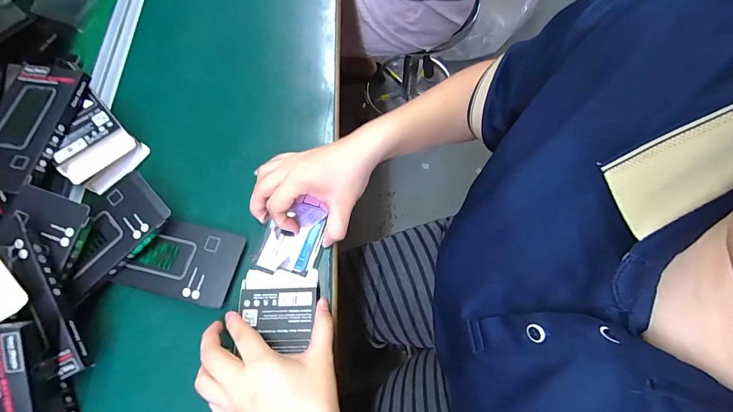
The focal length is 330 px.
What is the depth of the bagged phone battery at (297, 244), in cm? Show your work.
Edge pixels: (309, 195), (282, 270)
Actual size: about 8.6 cm
Apparent size = sqrt((309 - 282)^2 + (270 - 195)^2) = 80 px
Depth = focal length * actual size / apparent size = 330 * 8.6 / 80 = 35.5 cm
